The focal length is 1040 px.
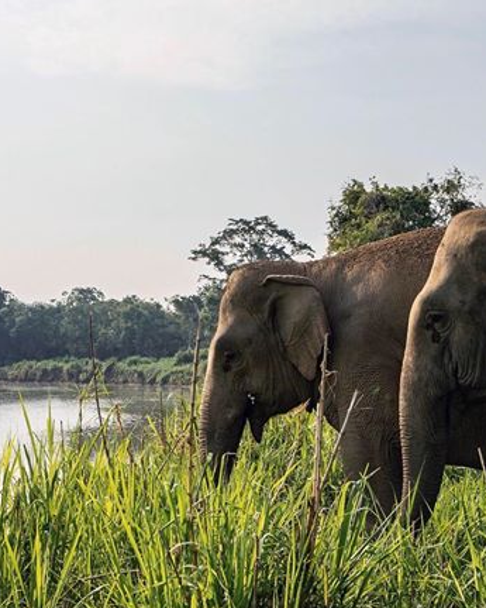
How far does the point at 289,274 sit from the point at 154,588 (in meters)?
4.13

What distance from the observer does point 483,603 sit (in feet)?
12.6

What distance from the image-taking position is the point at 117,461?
5.05 metres

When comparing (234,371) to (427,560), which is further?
(234,371)

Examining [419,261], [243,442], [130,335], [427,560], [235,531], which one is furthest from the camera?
[130,335]

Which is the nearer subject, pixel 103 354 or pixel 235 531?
pixel 235 531

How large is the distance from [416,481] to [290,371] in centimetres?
216

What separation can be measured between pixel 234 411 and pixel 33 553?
134 inches

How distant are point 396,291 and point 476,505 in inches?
84.2

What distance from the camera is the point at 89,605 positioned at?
4.01 m

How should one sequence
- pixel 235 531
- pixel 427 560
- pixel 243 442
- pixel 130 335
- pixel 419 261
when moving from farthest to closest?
pixel 130 335, pixel 243 442, pixel 419 261, pixel 427 560, pixel 235 531

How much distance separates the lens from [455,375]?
5.61 m

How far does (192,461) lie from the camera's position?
4.43 m

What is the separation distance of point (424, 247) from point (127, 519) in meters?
3.60

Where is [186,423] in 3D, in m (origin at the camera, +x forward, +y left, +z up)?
(5.96, 0.32, -0.69)

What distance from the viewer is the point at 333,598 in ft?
12.4

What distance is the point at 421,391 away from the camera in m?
5.68

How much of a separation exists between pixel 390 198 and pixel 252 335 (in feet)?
79.5

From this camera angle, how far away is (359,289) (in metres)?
7.21

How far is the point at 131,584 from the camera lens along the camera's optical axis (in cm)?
399

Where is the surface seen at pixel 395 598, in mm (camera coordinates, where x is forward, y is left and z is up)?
(4000, -592, -1144)

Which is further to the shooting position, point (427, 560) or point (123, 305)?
point (123, 305)

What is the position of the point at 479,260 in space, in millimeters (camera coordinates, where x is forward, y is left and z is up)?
(5572, -1284, 235)
